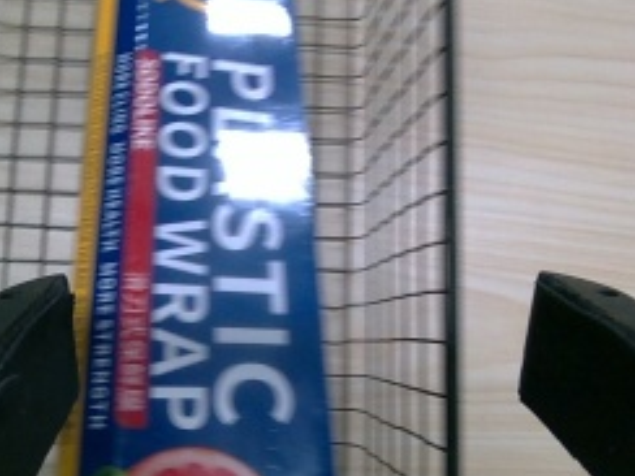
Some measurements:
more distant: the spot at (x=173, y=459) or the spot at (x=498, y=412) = the spot at (x=498, y=412)
